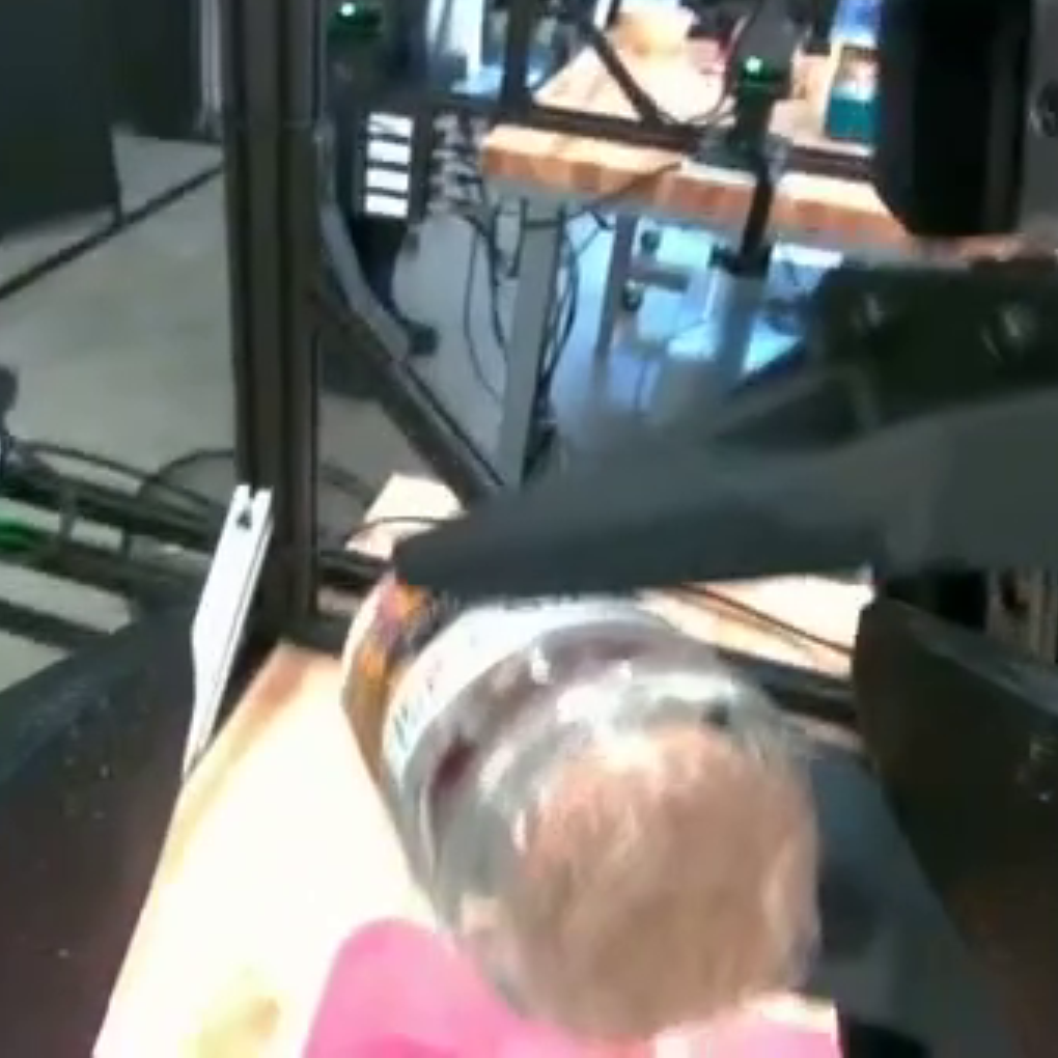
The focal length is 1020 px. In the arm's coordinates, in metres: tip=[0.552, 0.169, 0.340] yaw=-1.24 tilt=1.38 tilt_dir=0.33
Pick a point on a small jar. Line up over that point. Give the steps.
Small jar: at (586, 763)
Spot straight below the gripper: (551, 665)
Offset right in the picture ≈ 0.000 m
Offset up in the picture ≈ -0.021 m
Picture right, in the arm's axes = (cos(yaw), sin(yaw)) = (cos(-1.24), sin(-1.24)) = (0.325, -0.946)
Picture up, in the arm's axes = (-sin(yaw), cos(yaw)) = (0.946, 0.325)
Move = offset right * picture right + offset up * picture up = 0.000 * (0.325, -0.946) + (-0.021) * (0.946, 0.325) = (-0.020, -0.007) m
New position = tip + move = (0.552, 0.169) + (-0.020, -0.007) = (0.532, 0.162) m
Distance to move = sqrt((-0.020)^2 + (-0.007)^2) = 0.021 m
Lined up to begin with (within 0.02 m)? 0.021 >= 0.02, so no
